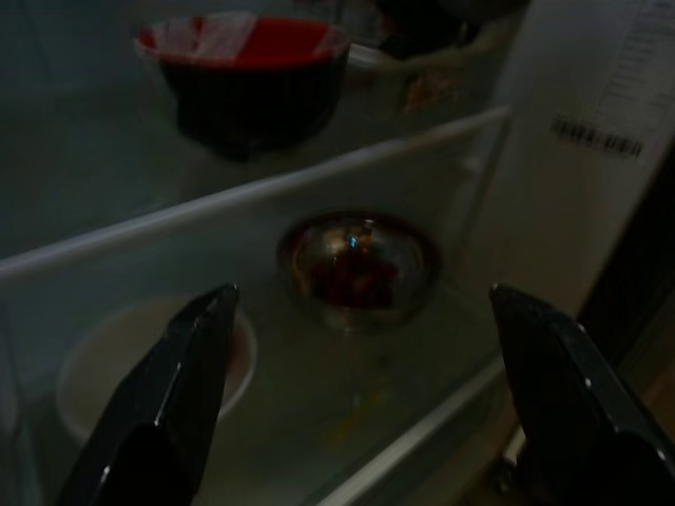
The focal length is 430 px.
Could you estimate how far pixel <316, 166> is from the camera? 9.8 in from the camera.
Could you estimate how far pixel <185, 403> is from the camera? 2.8 in from the camera.
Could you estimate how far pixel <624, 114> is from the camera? 12.5 in from the camera.
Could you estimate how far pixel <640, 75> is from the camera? 12.0 in from the camera.
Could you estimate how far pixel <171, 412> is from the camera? 2.6 in from the camera.
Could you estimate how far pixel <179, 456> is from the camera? 2.7 in from the camera.
